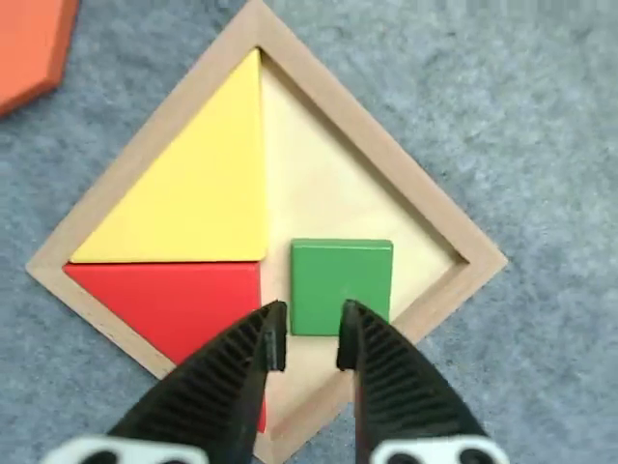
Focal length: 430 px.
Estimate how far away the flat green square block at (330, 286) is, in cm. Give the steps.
True size ≈ 3.5 cm
Endpoints: (291, 286), (390, 288)
Size in the image = √((390 - 291)² + (288 - 286)²) = 99 px
Distance = focal length · true size / size in the image = 430 · 3.5 / 99 = 15.2 cm
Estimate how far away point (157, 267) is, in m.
0.152
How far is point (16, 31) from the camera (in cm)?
13.3
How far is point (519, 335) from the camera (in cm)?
16.9
